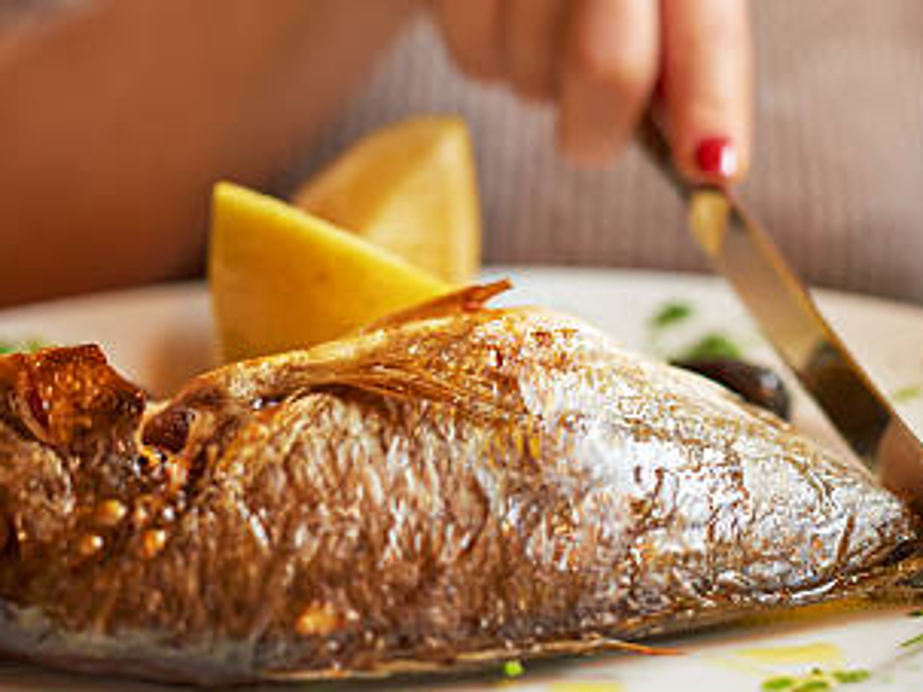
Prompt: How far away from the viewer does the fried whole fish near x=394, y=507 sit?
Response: 40.4 centimeters from the camera.

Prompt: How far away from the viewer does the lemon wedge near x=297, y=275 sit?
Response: 49.3 centimeters from the camera.

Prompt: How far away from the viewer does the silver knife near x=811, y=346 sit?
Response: 48.7 centimeters from the camera.

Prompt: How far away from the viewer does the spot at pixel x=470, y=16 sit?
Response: 55.7 centimeters from the camera.

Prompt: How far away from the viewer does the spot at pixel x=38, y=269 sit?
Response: 67.6 centimeters from the camera.

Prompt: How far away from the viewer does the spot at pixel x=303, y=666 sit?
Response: 39.5 centimeters from the camera.

